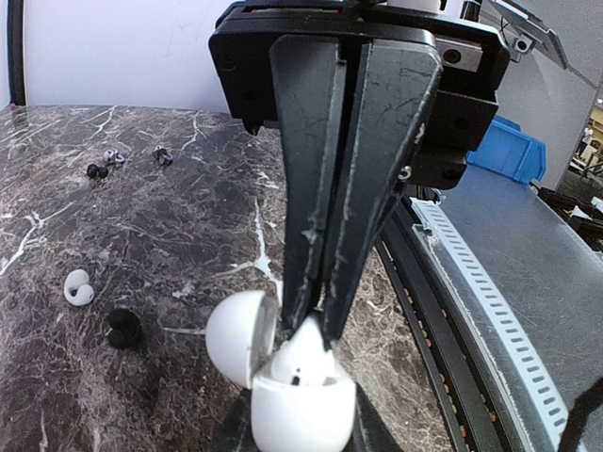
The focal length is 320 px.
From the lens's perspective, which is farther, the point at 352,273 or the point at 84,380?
the point at 84,380

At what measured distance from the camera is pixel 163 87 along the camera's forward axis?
23.82 inches

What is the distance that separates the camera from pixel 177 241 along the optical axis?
265 mm

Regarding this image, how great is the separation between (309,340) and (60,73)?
31.93 inches

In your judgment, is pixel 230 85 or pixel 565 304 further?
pixel 565 304

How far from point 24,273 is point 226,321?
233 millimetres

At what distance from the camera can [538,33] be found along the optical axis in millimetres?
472

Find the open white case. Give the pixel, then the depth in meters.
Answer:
[301,413], 0.058 meters

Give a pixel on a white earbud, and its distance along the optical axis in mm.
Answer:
(79, 287), 187 mm

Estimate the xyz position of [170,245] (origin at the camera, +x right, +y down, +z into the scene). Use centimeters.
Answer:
(-10.4, 1.5, 25.9)

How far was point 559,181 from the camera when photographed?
1054 millimetres

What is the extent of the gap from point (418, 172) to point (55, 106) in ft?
2.297

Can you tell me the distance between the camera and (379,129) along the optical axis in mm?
73

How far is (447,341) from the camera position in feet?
0.739

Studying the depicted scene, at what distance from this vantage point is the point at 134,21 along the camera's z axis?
0.514 m

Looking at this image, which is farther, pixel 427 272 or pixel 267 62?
pixel 427 272

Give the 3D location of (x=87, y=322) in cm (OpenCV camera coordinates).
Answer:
(-13.7, 6.3, 17.9)

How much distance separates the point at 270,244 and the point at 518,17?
689 mm

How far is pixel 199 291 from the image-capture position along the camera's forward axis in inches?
8.88

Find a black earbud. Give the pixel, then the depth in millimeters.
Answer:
[122,328], 175 millimeters
